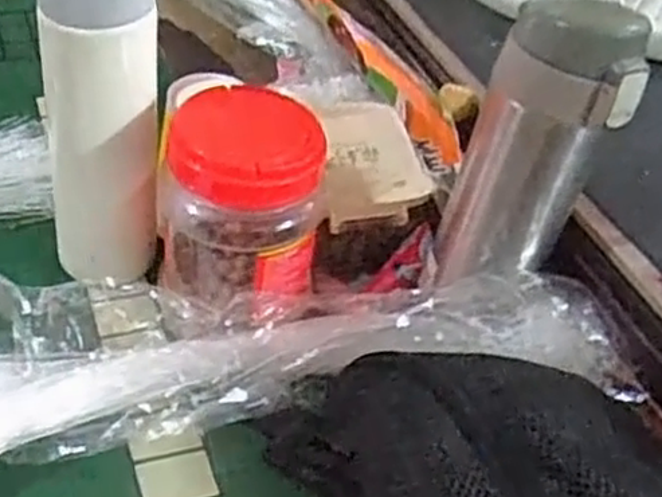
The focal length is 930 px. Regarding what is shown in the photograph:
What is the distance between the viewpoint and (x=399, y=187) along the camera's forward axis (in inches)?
23.70

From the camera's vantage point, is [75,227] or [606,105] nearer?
[606,105]

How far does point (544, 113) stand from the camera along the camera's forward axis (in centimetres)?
46.3

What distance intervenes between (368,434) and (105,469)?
0.443 ft

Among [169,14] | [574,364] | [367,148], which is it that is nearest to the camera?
[574,364]

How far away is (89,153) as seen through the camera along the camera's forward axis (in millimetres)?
519

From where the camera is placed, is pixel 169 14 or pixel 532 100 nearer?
pixel 532 100

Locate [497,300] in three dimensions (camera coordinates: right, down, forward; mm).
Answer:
(91, 28, 523)

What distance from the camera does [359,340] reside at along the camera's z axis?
49.8cm

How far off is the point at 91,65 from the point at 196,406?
0.189 meters

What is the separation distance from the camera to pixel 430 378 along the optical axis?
1.522ft

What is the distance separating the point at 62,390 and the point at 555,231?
0.915 ft

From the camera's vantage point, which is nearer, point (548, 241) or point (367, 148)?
point (548, 241)

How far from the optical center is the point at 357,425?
0.483 meters

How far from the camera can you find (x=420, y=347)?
0.500 meters

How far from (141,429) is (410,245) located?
217 mm

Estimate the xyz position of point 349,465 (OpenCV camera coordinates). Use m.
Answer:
(0.009, 0.109, 0.478)

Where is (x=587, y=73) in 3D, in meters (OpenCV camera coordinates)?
(0.119, -0.082, 0.443)

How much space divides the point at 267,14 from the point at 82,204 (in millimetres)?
401

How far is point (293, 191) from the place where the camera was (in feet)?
1.610

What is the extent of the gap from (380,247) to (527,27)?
7.81 inches

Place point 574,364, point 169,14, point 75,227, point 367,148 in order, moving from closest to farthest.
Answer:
point 574,364
point 75,227
point 367,148
point 169,14

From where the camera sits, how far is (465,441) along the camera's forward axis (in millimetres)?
442
